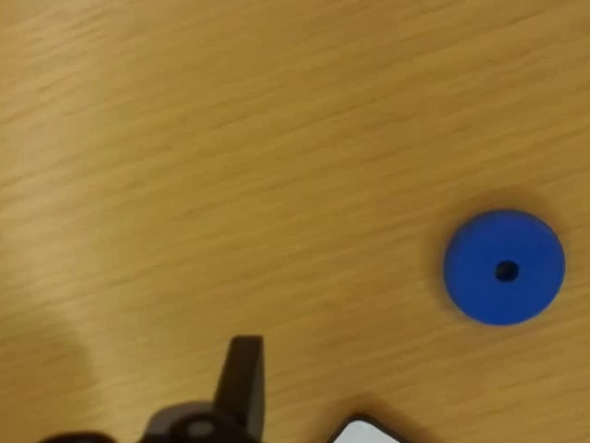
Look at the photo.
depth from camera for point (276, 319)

0.231 metres

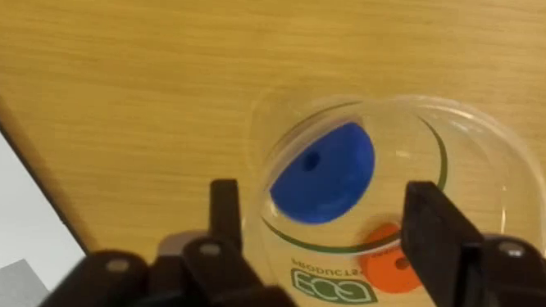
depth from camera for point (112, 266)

0.113 metres

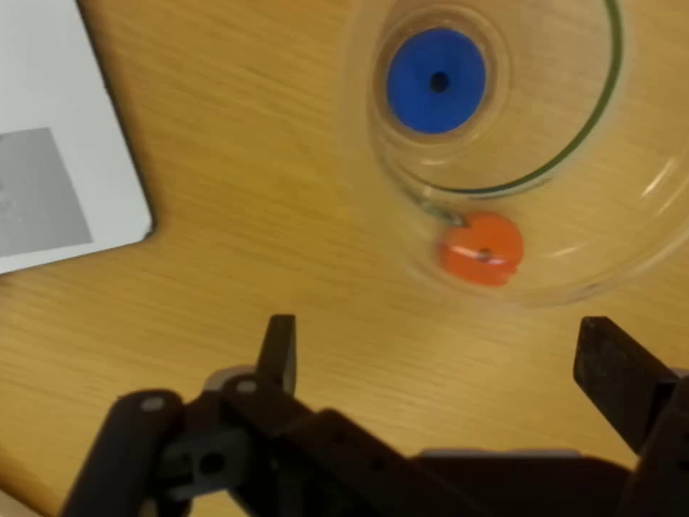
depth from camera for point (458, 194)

0.229 metres

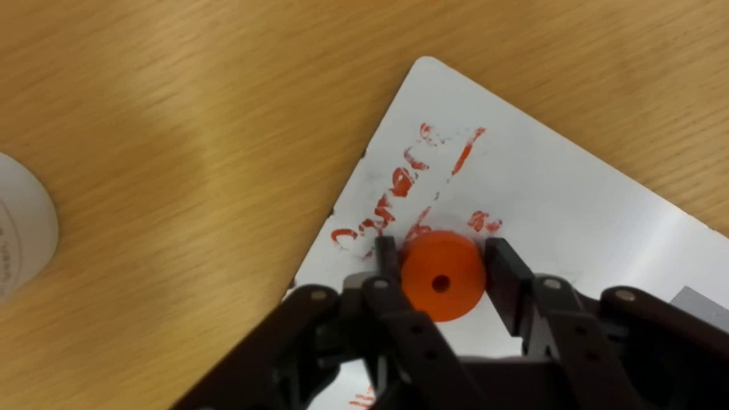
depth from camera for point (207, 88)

0.159 metres

